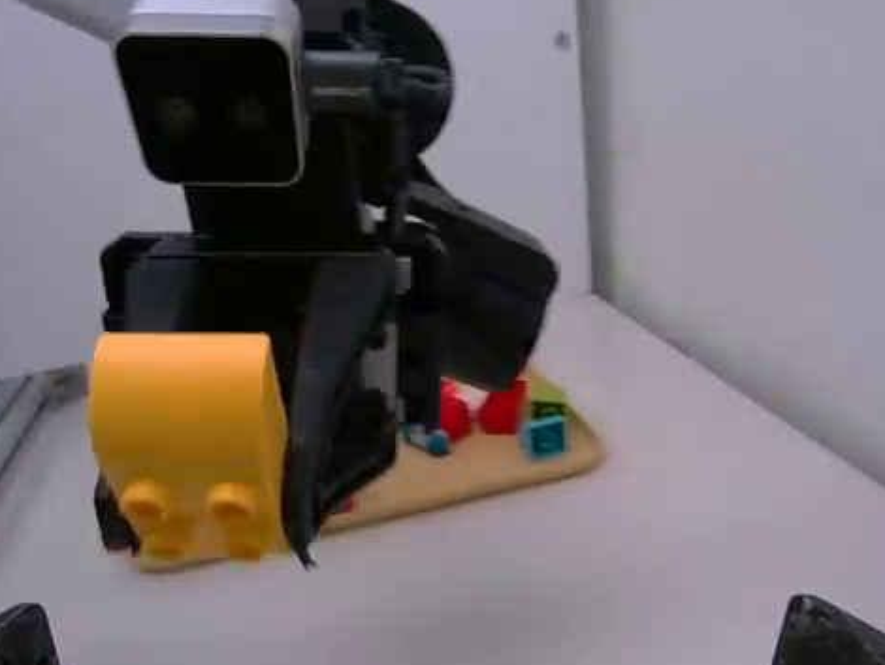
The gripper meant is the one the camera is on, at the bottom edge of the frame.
To be level with the yellow block, the gripper must still advance forty-three millimetres.
In the plane perpendicular to the gripper's axis, the tool must move to align with the yellow block by forty millimetres left and ten millimetres up.
